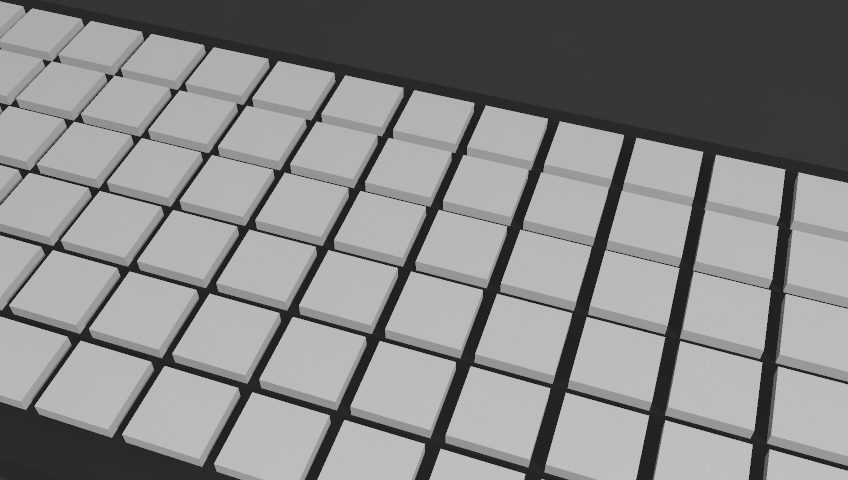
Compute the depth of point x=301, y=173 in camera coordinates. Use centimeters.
22.2 cm.
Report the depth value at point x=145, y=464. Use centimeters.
17.3 cm.
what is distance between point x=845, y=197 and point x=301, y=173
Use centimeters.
12.6 cm.
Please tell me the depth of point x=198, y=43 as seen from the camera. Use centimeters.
25.7 cm.
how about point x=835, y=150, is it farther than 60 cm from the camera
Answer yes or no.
No.
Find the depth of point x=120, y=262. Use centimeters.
20.4 cm.
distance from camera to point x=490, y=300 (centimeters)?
19.8 cm.
